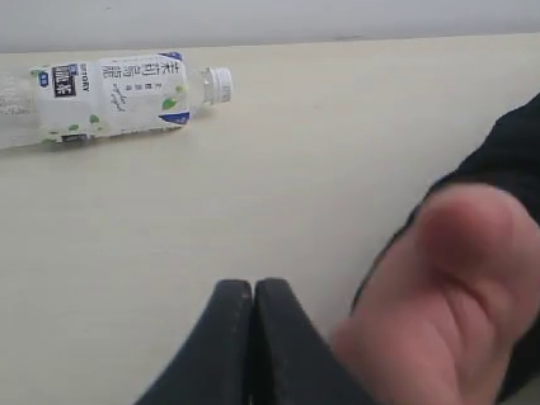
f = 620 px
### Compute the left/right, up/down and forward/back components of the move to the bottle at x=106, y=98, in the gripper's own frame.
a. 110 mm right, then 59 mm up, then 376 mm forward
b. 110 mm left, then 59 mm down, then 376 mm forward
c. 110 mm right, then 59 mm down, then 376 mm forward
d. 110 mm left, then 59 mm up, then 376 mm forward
b

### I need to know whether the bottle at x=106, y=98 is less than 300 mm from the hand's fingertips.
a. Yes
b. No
b

